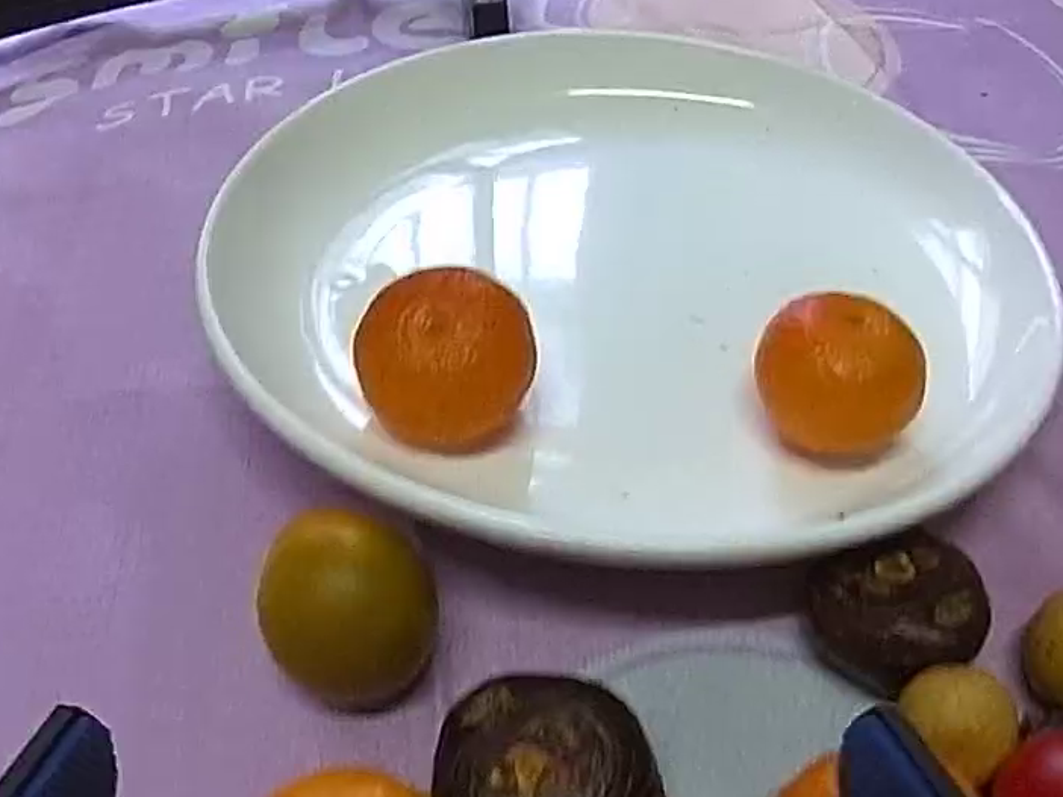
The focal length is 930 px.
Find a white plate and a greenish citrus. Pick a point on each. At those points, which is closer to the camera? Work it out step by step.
White plate: at (641, 135), depth ≈ 33.2 cm
Greenish citrus: at (349, 608), depth ≈ 18.2 cm
Compare the depths: 18.2 < 33.2
Answer: greenish citrus
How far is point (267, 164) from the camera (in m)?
0.29
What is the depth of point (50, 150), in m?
0.36
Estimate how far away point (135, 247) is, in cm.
31.4
